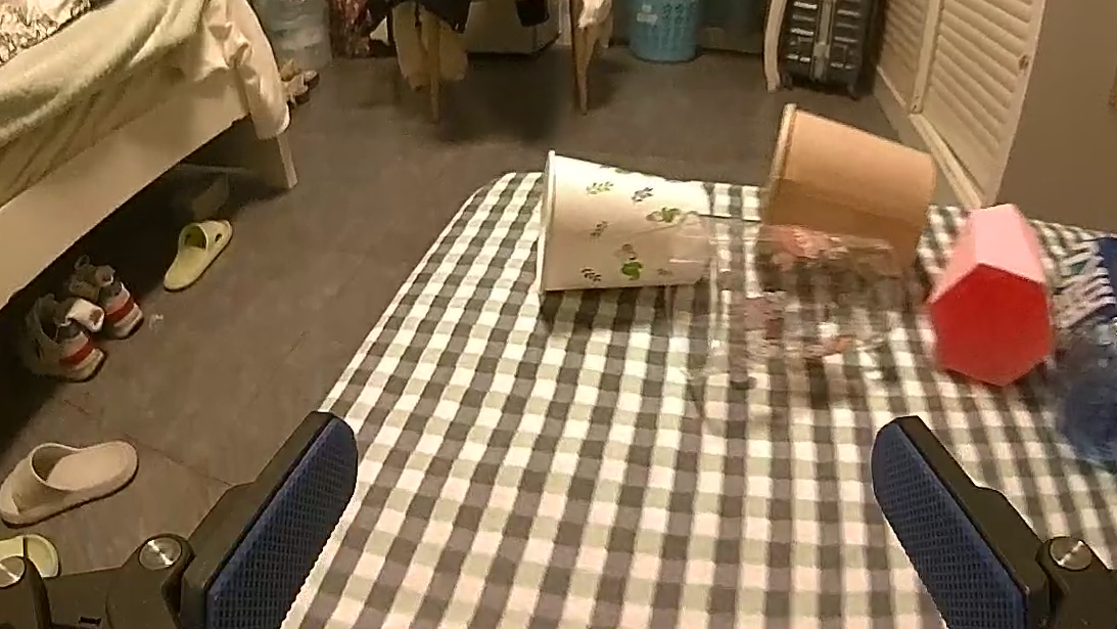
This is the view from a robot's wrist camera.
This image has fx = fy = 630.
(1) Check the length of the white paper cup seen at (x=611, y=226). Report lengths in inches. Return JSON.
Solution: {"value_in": 3.1}
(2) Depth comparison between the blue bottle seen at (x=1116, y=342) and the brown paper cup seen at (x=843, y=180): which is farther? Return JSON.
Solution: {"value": "brown paper cup"}
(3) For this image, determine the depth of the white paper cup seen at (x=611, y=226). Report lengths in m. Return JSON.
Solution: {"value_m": 0.289}
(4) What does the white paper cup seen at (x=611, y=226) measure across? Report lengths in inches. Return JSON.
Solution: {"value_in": 2.2}
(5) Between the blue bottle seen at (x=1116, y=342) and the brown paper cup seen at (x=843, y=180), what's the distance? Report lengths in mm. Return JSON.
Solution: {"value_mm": 157}
